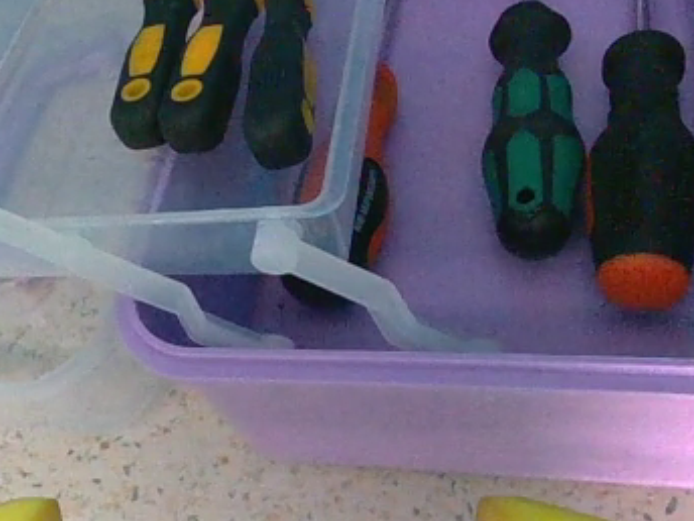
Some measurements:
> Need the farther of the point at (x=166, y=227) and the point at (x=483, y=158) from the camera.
point at (x=483, y=158)
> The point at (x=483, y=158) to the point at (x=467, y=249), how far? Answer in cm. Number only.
2.9
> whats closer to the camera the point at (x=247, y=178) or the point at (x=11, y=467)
point at (x=247, y=178)
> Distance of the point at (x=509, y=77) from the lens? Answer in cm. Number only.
26.3
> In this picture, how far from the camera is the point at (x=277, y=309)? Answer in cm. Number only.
25.3
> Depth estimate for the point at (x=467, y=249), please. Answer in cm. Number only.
25.5
